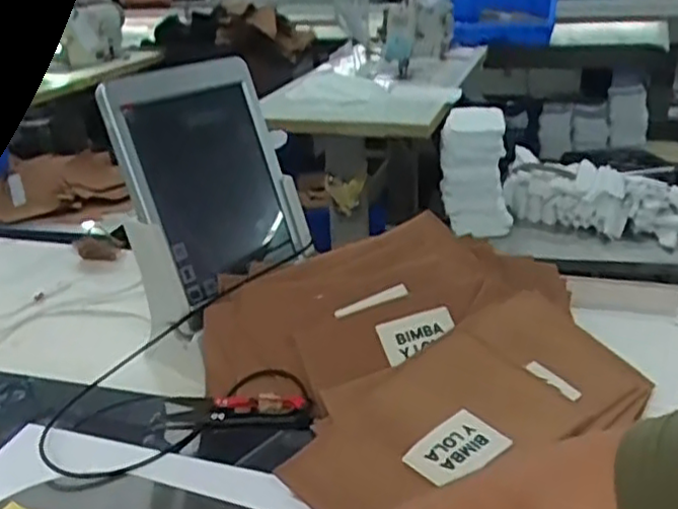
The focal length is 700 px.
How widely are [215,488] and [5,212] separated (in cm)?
184.7

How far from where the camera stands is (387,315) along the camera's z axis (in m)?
0.539

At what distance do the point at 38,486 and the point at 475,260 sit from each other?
14.22 inches

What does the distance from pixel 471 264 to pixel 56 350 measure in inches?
15.05

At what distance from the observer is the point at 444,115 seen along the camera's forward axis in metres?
1.819

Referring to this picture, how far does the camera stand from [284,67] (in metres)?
2.889

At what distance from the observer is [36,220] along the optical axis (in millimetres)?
2064

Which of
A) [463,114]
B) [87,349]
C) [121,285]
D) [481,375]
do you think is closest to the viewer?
[481,375]

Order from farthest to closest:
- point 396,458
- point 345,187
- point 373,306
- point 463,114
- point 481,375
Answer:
point 345,187
point 463,114
point 373,306
point 481,375
point 396,458

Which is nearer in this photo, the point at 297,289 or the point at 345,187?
the point at 297,289

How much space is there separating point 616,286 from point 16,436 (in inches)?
20.69

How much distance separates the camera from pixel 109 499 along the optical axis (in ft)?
1.435

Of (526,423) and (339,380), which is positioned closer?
(526,423)

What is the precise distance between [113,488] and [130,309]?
274mm

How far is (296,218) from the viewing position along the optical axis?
0.655 meters

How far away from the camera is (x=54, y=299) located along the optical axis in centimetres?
73.5

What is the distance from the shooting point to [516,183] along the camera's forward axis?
6.001 ft

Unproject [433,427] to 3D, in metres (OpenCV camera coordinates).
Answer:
(0.060, 0.110, 0.446)

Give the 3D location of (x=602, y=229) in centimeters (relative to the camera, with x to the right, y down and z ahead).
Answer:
(65.2, -6.1, 173.7)

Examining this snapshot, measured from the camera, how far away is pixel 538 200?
1779 mm

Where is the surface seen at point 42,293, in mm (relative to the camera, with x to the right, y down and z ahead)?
(-317, 42, 750)

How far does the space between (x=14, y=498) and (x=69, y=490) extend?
3.3cm

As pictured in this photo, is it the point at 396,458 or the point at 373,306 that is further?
the point at 373,306
